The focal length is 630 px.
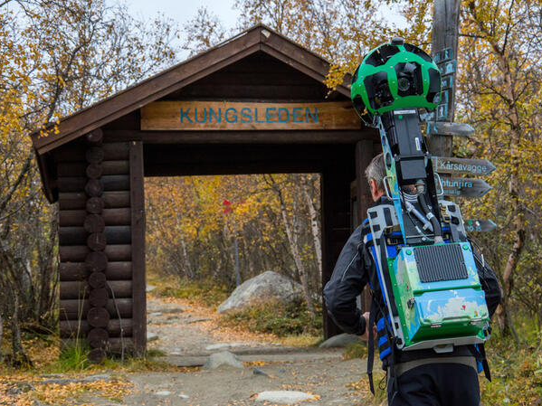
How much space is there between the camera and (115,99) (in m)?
8.70

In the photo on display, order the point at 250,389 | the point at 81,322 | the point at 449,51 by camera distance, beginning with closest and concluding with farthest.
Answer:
the point at 449,51
the point at 250,389
the point at 81,322

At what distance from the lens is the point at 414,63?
2975mm

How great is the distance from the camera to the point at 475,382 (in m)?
2.71

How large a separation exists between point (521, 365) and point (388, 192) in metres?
3.57

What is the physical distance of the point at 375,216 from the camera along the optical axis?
9.09 feet

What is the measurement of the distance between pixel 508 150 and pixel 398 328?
5617 millimetres

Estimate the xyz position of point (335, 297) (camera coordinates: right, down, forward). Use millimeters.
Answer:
(292, 431, 2863)

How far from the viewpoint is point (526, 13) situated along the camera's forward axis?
30.3 ft

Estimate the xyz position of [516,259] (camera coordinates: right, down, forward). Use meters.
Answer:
(3.17, 0.72, 8.11)

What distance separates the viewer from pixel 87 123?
864 cm

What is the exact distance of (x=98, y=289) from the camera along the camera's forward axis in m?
8.93

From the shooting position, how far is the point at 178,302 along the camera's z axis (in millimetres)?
22894

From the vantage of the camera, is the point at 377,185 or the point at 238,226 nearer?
the point at 377,185

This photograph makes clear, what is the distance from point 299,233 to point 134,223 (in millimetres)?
10458

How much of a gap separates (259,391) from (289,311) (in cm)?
927

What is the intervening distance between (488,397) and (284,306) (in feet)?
38.1

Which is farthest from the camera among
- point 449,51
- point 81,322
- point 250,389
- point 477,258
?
point 81,322

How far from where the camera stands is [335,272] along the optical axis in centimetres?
291

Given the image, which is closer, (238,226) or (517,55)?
(517,55)

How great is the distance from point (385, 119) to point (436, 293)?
879 mm

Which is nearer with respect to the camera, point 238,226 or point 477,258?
point 477,258

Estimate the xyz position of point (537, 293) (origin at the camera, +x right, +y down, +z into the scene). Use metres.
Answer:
(3.67, 1.25, 8.65)
